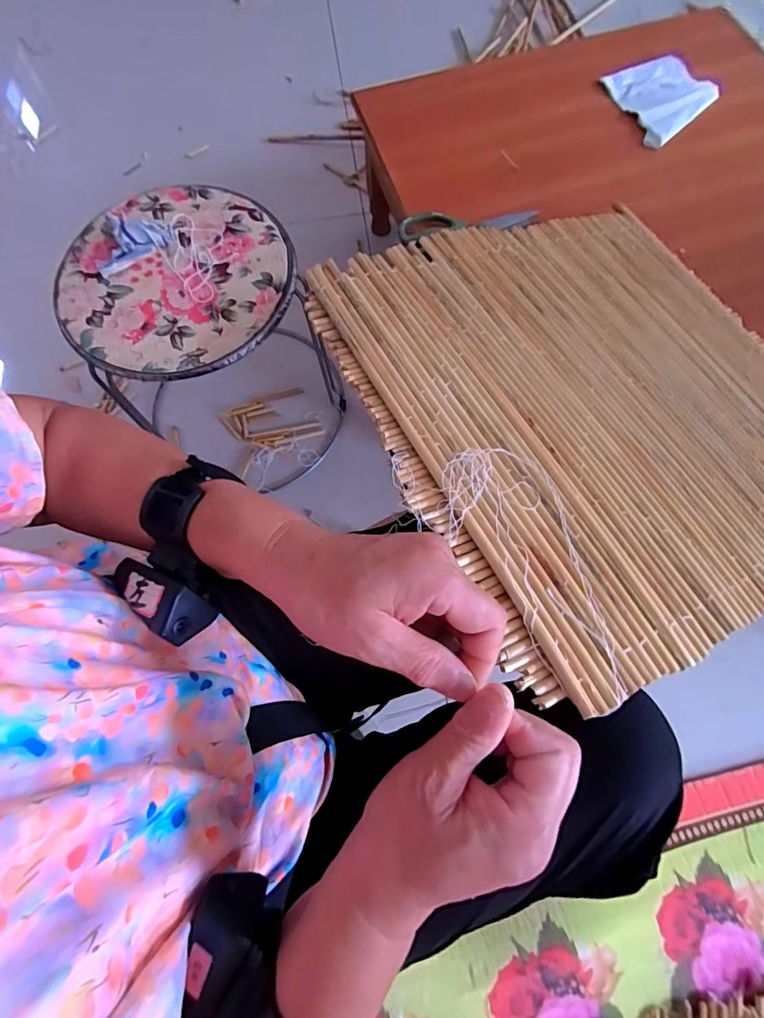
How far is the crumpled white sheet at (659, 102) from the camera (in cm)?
72.0
